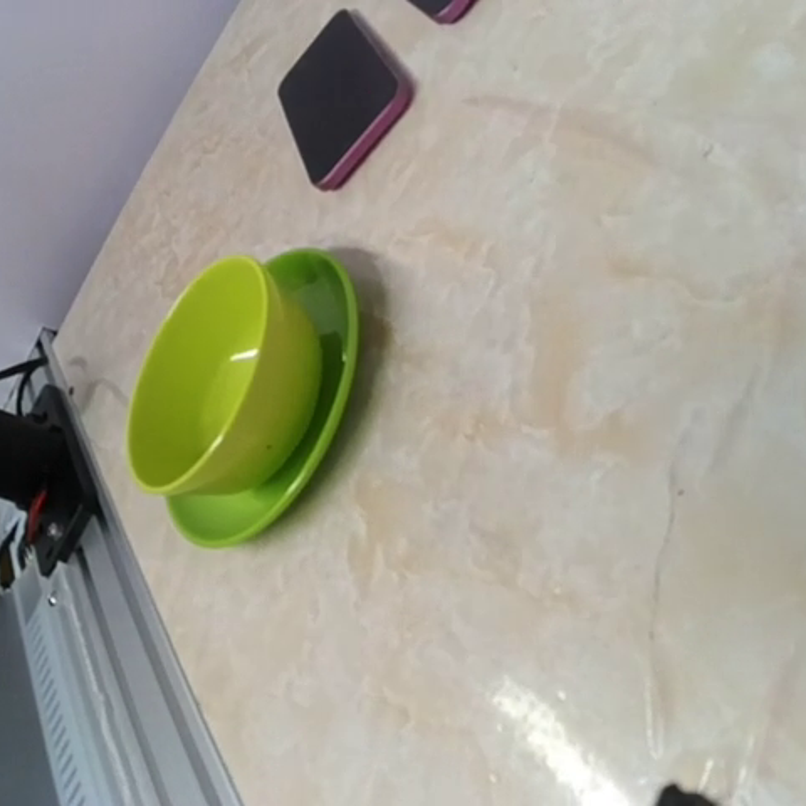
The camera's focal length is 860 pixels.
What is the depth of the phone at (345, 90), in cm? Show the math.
Actual size ≈ 7.2 cm
Endpoints: (298, 148), (381, 49)
Size in pixels = √((381 - 298)² + (148 - 49)²) = 129 px
Distance = focal length × actual size / size in pixels = 860 × 7.2 / 129 = 48.0 cm
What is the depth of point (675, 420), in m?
0.24
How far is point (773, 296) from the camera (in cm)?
22.2
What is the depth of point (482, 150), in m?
0.36
